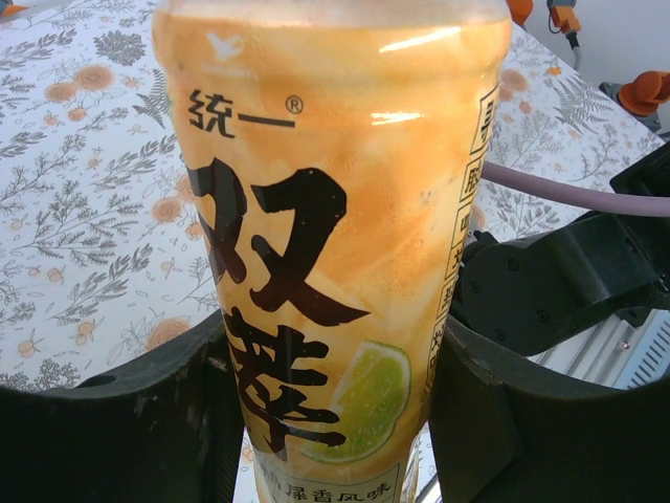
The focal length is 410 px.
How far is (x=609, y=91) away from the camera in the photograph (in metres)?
0.72

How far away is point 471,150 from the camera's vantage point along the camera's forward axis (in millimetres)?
71

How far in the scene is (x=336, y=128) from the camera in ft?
0.20

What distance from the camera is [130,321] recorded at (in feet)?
1.25

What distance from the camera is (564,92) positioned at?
64.5 cm

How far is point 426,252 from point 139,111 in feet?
1.64

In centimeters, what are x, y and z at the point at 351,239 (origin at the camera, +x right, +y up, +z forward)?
(0.3, 0.2, 7.0)

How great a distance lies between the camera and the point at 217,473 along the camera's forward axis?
0.10 m

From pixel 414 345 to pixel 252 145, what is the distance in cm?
5.3

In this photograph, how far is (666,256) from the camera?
19.9cm

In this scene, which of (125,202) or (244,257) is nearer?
(244,257)

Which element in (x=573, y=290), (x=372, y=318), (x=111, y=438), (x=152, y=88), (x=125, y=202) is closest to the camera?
(x=111, y=438)

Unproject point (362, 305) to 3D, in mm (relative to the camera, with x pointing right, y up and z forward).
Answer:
(6, -10, 78)

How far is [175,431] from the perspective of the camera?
0.08m

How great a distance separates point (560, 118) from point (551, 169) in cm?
10.7

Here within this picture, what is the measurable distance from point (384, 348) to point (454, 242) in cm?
2.6

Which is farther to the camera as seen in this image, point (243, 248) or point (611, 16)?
point (611, 16)
